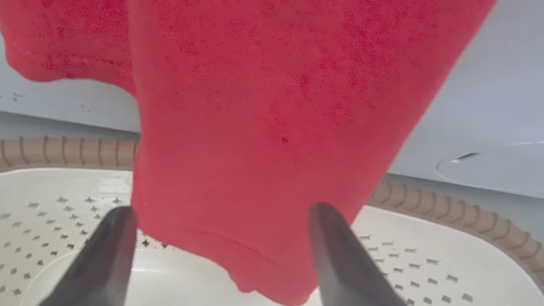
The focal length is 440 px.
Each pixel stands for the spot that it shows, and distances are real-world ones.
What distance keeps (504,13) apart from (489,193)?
26.3cm

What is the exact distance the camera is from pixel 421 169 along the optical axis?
11.48 inches

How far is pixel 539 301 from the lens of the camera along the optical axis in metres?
0.199

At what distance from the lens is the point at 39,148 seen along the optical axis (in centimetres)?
17.1

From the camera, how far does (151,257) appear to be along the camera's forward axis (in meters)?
0.292

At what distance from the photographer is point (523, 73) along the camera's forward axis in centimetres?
17.8

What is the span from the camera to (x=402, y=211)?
196mm

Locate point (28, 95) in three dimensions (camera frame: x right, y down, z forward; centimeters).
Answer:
(-14.2, -3.4, 24.9)

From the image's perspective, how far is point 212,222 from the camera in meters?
0.160

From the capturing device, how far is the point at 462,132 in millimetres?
235

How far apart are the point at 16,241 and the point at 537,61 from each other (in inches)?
10.14

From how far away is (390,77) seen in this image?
0.373ft

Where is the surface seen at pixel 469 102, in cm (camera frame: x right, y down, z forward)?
(8.6, -2.2, 20.5)

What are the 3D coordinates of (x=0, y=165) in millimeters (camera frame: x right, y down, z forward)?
(-108, 5, 167)

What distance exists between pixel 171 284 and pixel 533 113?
23.7cm
